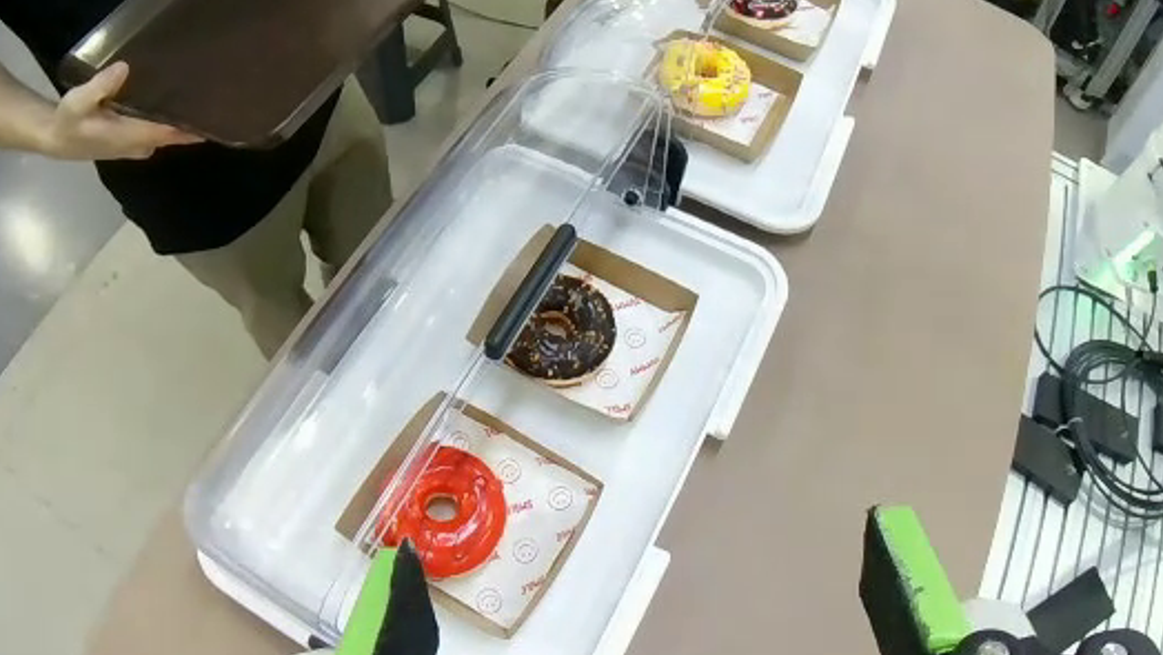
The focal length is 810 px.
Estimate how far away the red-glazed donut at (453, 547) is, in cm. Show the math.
Real span ≈ 7.8 cm
Edge pixels: (408, 485), (495, 548)
Span in the image = sqrt((495 - 408)^2 + (548 - 485)^2) = 107 px
Distance from the camera = focal length * real span / span in the image = 810 * 7.8 / 107 = 59.0 cm
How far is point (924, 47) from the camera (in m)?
1.04
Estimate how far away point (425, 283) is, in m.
0.68
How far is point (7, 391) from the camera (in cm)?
150.5
